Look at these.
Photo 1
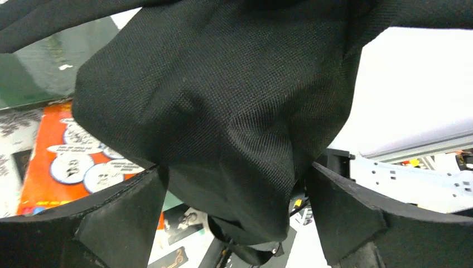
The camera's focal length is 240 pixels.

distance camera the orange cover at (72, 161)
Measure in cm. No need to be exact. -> 26 cm
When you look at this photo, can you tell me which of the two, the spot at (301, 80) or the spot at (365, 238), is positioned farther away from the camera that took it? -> The spot at (301, 80)
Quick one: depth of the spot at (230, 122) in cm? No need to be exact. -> 10 cm
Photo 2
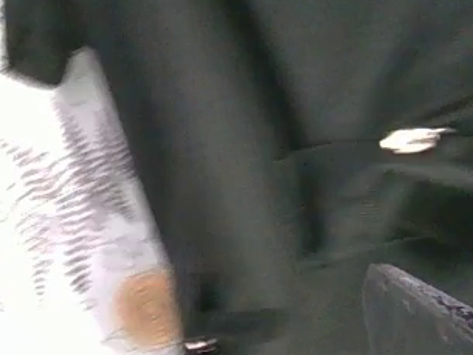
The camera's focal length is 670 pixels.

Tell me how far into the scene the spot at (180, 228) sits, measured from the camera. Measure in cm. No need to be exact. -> 22 cm
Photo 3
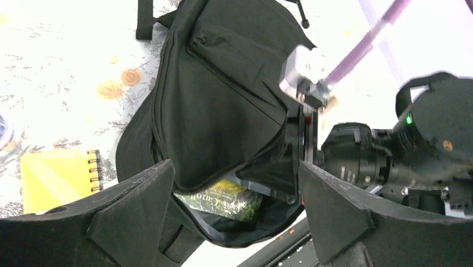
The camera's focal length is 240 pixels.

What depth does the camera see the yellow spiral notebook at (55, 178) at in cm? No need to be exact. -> 30 cm
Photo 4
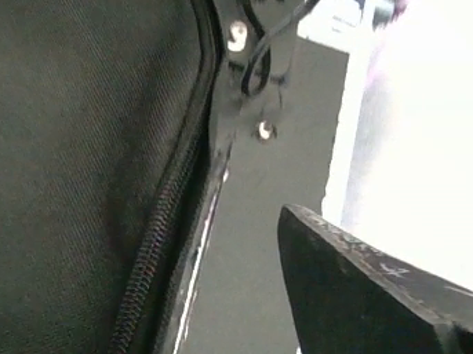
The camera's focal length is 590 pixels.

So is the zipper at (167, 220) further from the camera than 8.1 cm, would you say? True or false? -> True
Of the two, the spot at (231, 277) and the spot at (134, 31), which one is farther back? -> The spot at (231, 277)
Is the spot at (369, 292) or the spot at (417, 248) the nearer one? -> The spot at (369, 292)
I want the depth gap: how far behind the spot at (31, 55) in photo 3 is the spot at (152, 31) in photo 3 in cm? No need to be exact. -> 8 cm
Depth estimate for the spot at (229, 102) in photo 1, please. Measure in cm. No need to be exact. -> 10 cm
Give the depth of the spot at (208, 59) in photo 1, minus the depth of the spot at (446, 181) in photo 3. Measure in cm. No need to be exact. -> -8 cm
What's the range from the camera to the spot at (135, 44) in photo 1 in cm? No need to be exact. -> 11 cm
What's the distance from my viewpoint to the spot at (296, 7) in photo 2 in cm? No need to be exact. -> 22 cm
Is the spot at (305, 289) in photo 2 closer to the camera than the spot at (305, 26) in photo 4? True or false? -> True
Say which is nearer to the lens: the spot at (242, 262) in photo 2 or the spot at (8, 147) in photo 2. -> The spot at (242, 262) in photo 2
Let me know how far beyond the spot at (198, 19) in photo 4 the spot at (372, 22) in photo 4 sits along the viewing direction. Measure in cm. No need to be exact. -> 17 cm
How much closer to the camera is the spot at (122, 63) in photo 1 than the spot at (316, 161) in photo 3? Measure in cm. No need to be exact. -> 9 cm
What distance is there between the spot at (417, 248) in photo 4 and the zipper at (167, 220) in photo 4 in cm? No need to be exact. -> 20 cm
